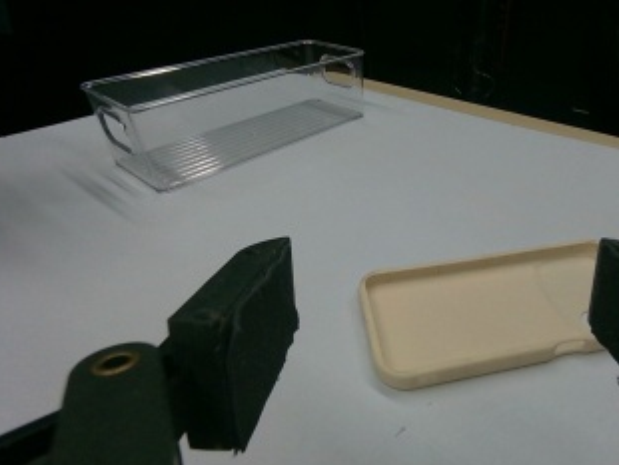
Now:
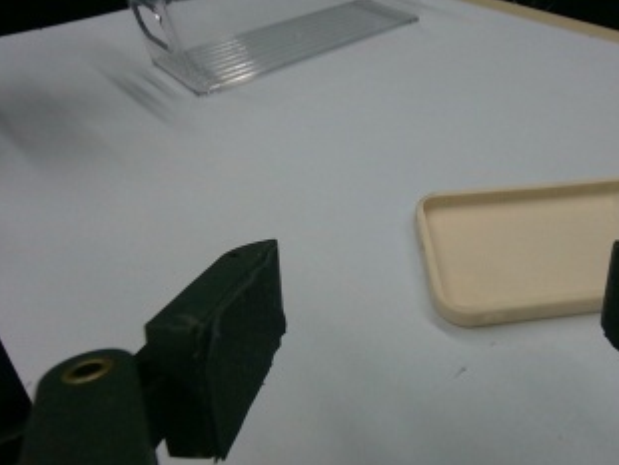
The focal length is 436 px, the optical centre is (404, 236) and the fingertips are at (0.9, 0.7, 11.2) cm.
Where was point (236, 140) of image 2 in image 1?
[195, 232]
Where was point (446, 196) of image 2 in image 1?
[386, 273]
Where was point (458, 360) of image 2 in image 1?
[398, 420]
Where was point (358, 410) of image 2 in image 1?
out of view
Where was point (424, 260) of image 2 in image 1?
[366, 332]
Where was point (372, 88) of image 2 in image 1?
[321, 179]
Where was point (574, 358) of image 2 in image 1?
[503, 409]
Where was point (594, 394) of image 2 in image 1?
[523, 440]
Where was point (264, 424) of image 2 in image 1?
out of view
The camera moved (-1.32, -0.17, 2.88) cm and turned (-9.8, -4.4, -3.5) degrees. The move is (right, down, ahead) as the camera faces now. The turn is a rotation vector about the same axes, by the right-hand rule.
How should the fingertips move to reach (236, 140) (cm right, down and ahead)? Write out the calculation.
Match in image 1: (195, 232)
Lens distortion: small
With the camera's turn undone = (195, 232) rotated by (9.8, 4.4, 3.5) degrees = (234, 146)
Shift in y = 146 - 140 = 6 px, too small to triangulate
Depth ~ 29.2 cm
Right of the camera = (x - centre x) * depth / focal length = (236 - 404) * 29.2 / 436 = -11.3 cm
Down from the camera = (y - centre y) * depth / focal length = (140 - 236) * 29.2 / 436 = -6.4 cm
From the fingertips = (right, down, depth) - fingertips = (-11.3, -6.4, 29.2) - (0.9, 0.7, 11.2) = (-12.2, -7.1, 18.0) cm
Would the fingertips close on that exact spot? no
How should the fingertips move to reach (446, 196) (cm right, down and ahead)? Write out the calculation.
Match in image 1: (386, 273)
Lens distortion: small
With the camera's turn undone = (386, 273) rotated by (9.8, 4.4, 3.5) degrees = (420, 198)
Shift in x = 420 - 446 = -26 px
Pixels from centre = 420 - 404 = 16 px
Depth = (focal length * move right - pixels from centre * move ahead) / shift = (436 * (-1.32) - 16 * 2.88) / (-26) = (-575.52 - 46.08) / (-26) = -621.6 / (-26) = 23.9 cm
Right of the camera = (x - centre x) * depth / focal length = (446 - 404) * 23.9 / 436 = 2.3 cm
Down from the camera = (y - centre y) * depth / focal length = (196 - 236) * 23.9 / 436 = -2.2 cm
From the fingertips = (right, down, depth) - fingertips = (2.3, -2.2, 23.9) - (0.9, 0.7, 11.2) = (1.4, -2.9, 12.7) cm
Would the fingertips close on that exact spot? no
